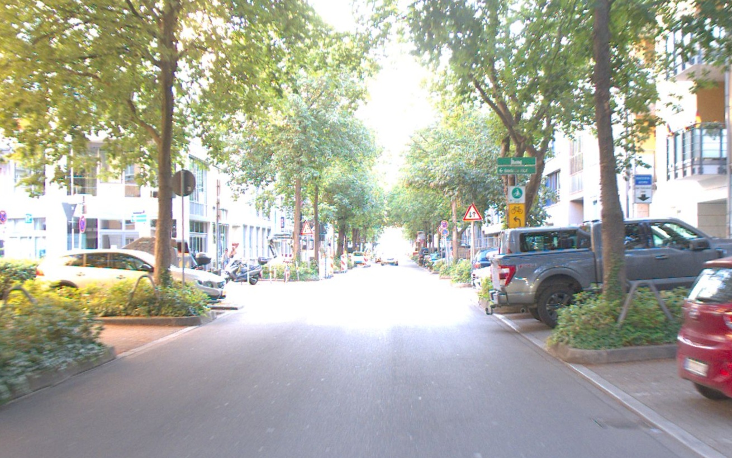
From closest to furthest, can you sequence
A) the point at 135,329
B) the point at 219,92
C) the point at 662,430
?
1. the point at 662,430
2. the point at 135,329
3. the point at 219,92

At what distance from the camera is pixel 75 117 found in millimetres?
21132

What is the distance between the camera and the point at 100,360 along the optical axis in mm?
12900

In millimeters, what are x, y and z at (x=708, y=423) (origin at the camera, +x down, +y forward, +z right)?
(1645, 7780, 3037)

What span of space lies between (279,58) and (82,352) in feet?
40.3

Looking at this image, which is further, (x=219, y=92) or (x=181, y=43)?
(x=219, y=92)

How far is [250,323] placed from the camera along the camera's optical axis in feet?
64.8

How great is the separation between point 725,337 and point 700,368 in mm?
535

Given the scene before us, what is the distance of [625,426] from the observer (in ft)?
25.8

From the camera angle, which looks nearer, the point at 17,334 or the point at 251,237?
the point at 17,334

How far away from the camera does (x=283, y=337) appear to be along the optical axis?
16188mm

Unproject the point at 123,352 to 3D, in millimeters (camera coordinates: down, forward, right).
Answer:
(1875, 14708, -3863)

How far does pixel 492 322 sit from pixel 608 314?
21.2 ft

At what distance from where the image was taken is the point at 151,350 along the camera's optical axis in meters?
14.8

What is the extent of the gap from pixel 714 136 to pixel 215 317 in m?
13.8

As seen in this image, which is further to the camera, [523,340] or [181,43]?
[181,43]

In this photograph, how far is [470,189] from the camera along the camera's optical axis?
3650 cm

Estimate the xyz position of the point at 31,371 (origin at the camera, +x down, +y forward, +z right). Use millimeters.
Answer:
(1571, 10679, -3847)

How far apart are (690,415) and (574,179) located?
38.1 m

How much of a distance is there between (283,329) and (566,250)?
5.78m

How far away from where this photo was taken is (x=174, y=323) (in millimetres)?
19278

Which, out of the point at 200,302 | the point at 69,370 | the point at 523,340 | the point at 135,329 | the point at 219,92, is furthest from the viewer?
the point at 219,92

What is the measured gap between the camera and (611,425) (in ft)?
25.9
